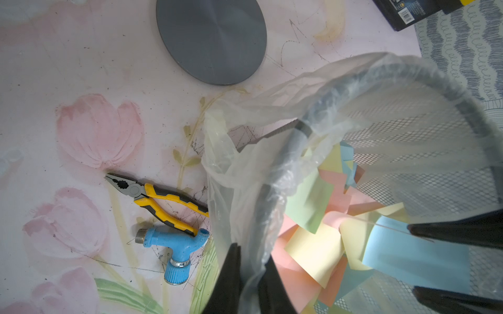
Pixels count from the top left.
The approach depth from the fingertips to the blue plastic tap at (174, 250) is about thirteen centimetres.
